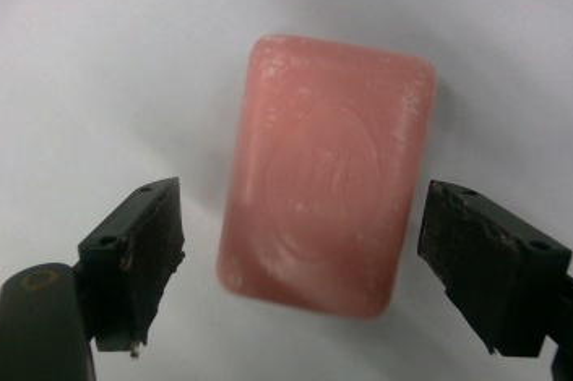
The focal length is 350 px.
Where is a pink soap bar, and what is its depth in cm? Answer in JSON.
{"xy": [338, 98], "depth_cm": 9.3}
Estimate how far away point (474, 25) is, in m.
0.117
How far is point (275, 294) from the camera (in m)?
0.101
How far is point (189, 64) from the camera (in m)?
0.124
